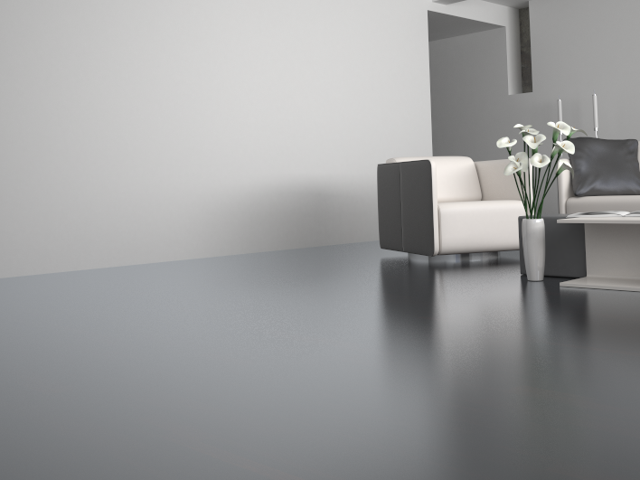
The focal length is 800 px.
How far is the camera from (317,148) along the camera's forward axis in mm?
6834

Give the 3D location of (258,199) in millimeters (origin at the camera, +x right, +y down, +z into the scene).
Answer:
(-490, -329, 6407)

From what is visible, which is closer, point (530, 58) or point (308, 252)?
point (308, 252)

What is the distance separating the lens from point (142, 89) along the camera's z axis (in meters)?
5.65

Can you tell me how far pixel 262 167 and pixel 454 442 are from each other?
16.3 feet

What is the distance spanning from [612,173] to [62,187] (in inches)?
151

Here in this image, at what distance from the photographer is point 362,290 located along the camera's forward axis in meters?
3.88

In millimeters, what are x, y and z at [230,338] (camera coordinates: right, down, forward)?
(-304, 329, 2755)

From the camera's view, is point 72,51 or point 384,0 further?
point 384,0

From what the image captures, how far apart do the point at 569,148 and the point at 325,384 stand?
2.17 m

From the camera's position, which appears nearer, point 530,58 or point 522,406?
point 522,406

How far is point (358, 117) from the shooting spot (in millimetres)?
7167

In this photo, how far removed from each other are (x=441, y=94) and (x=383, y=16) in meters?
2.34

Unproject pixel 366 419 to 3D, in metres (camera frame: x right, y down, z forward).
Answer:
(0.10, 0.38, 1.76)

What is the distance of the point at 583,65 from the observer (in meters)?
8.13

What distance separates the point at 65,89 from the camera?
17.2ft

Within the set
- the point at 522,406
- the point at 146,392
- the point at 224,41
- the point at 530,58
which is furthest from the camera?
the point at 530,58

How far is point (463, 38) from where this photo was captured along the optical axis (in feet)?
30.2

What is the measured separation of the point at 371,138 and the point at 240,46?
166 cm

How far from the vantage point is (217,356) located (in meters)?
2.47

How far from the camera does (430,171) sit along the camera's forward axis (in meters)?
4.96

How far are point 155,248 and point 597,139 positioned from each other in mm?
3326

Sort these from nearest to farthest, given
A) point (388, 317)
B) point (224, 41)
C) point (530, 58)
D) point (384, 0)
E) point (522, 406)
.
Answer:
point (522, 406), point (388, 317), point (224, 41), point (384, 0), point (530, 58)
